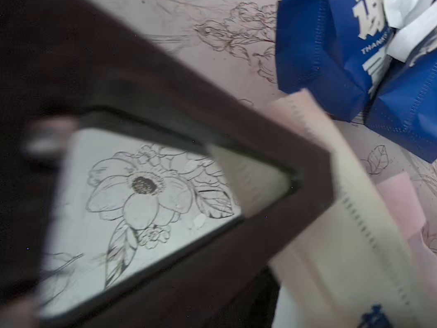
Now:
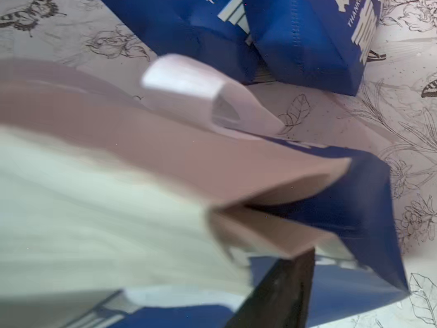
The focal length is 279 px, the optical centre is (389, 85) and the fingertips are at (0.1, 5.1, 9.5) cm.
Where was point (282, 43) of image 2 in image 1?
[402, 104]
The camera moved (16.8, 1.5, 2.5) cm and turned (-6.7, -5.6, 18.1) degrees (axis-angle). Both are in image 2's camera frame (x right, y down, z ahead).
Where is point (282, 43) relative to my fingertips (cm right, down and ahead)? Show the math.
Same point in image 1: (402, 104)
Lens distortion: small
Corrected for the turn = (402, 104) rotated by (6.7, 5.6, -18.1) degrees = (429, 63)
Shift in x = 429 - 282 = 147 px
Pixels from centre = 429 - 389 = 40 px
Depth = (focal length · move right - pixels from centre · move ahead) / shift = (279 · 16.8 - 40 · 2.5) / 147 = (4687.2 - 100) / 147 = 4587.2 / 147 = 31.2 cm
Right of the camera ≈ -12.0 cm
Down from the camera ≈ -4.4 cm
From the fingertips = (right, down, depth) - fingertips = (-12.0, -4.4, 31.2) - (0.1, 5.1, 9.5) = (-12.1, -9.5, 21.7) cm
Between the fingers? no
